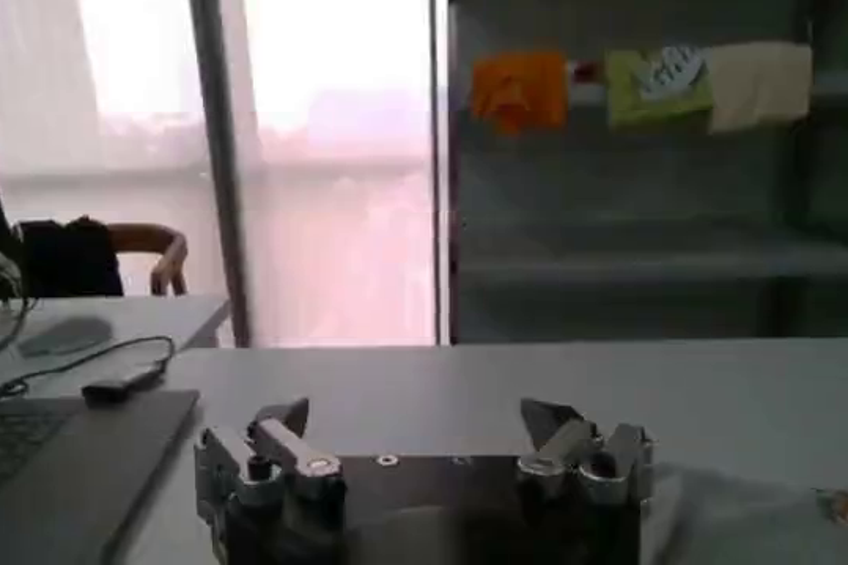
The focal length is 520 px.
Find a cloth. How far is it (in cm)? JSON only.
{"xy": [757, 71], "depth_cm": 98.7}
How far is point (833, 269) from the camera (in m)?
1.080
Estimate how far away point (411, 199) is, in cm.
165.0
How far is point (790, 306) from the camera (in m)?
1.378
